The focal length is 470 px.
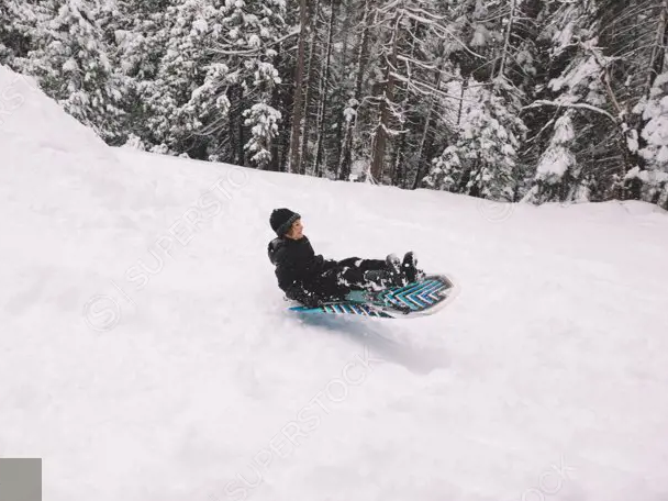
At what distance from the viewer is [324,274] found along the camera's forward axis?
18.3 ft

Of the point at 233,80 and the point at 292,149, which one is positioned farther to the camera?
the point at 233,80

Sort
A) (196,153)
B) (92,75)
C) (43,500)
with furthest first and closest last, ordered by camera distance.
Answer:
(196,153) > (92,75) > (43,500)

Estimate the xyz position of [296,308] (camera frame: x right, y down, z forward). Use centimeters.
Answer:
(-48, 67, 546)

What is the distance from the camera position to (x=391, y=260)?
5.52 m

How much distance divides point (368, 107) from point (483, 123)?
5.11m

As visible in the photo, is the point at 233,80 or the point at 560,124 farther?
the point at 233,80

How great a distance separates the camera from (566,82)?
15084 millimetres

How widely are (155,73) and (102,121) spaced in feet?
19.6

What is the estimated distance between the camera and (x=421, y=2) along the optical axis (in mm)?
14200

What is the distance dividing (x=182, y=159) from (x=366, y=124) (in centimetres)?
1305

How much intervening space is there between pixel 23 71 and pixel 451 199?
1785 centimetres

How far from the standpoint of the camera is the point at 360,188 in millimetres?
12093

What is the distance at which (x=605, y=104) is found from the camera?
53.9 feet

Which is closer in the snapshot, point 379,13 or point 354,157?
point 379,13

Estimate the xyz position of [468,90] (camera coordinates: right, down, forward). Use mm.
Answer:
(5474, -6702, 20395)

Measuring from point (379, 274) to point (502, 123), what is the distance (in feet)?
56.1

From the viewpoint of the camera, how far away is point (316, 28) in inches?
869

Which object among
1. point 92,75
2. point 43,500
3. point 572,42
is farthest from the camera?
point 92,75

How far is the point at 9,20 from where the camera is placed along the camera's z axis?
18969 mm

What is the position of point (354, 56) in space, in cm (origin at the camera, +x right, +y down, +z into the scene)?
(88, -997, 2435)

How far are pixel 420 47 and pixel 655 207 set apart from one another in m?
8.67

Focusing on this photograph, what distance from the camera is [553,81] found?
15771 mm
